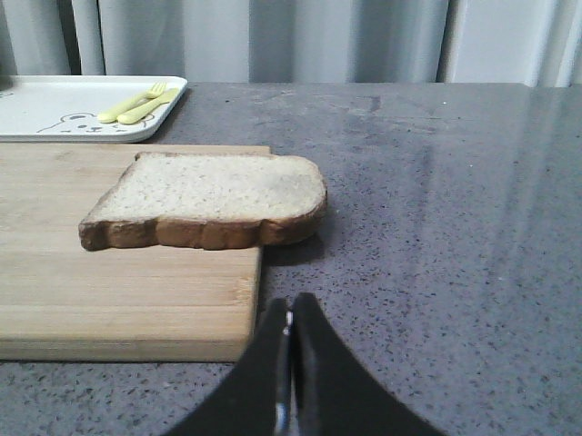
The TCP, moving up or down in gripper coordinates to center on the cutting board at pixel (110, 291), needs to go 4.7 centimeters down.
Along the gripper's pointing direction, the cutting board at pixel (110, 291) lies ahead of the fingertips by 9.6 centimeters.
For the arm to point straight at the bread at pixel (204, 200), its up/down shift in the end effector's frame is 2.1 centimeters down.
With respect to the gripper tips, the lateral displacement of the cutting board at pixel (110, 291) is 9.2 centimeters to the left.
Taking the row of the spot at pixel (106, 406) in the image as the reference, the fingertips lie above it.
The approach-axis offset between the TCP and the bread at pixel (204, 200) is 16.1 centimeters.
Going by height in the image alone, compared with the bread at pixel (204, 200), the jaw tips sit lower.
